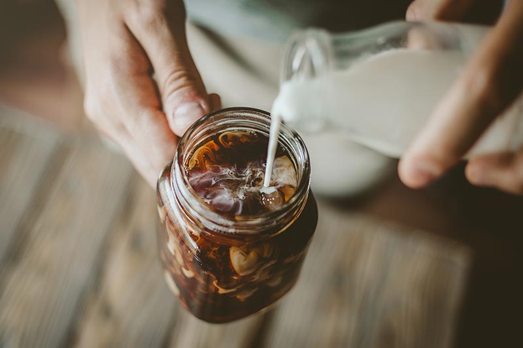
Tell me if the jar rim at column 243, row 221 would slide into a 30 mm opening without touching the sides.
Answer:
no
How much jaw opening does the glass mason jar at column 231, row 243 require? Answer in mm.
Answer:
77 mm
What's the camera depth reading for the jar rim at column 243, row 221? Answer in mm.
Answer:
362 mm
